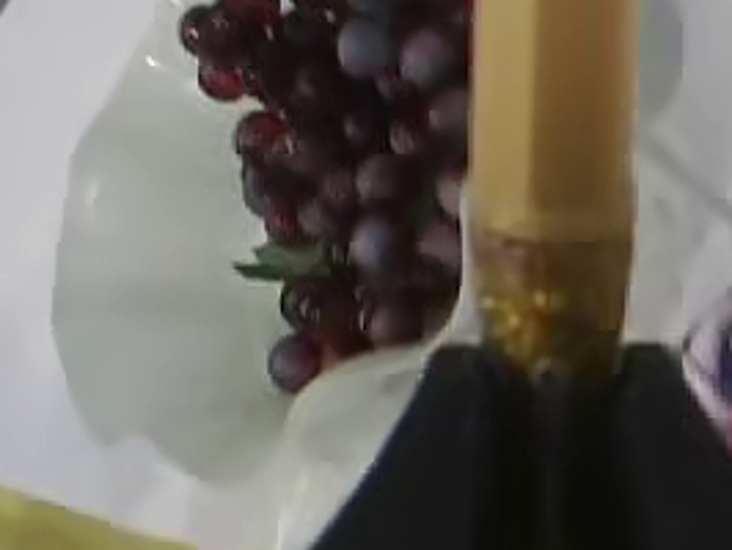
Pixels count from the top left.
**quick q: the gold pen @ (560, 42) under 25 cm from the cam? Return a boolean.**
True

**What's the z-distance of pixel (716, 251) from the camera?**
37.5 cm.

**Is the distance from the camera to pixel (141, 287) greater than the distance to pixel (551, 424)? Return a boolean.**
True

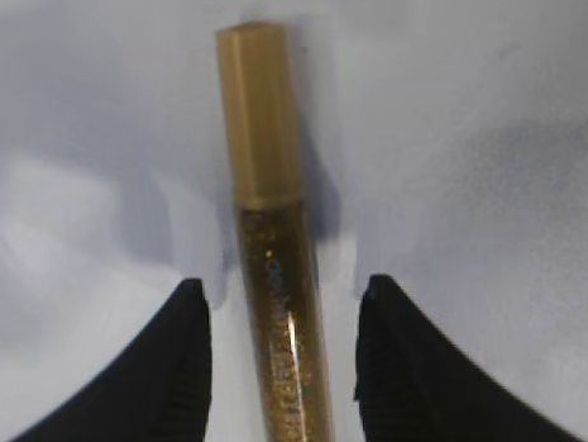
**quick q: the tube @ (258, 126) under 14 cm from the cam? Return a boolean.**
True

**What's the z-distance of pixel (277, 284) from the camera?**
11.8 cm.

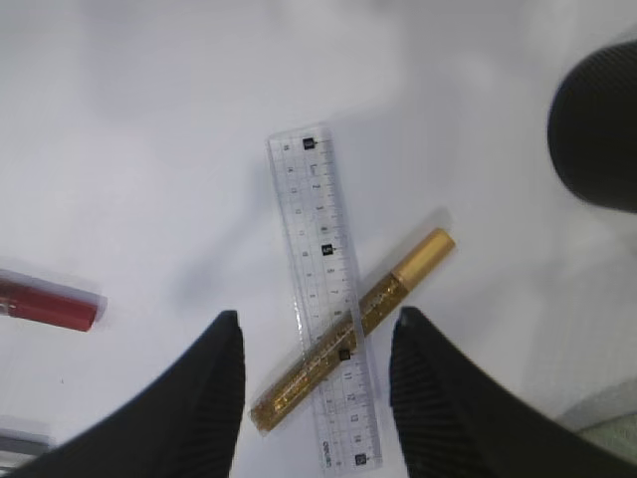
**quick q: the gold colored glue @ (418, 259) under 10 cm from the cam? Return a boolean.**
False

**What's the z-distance of the black pen holder @ (596, 128) from the camera?**
21.1 cm.

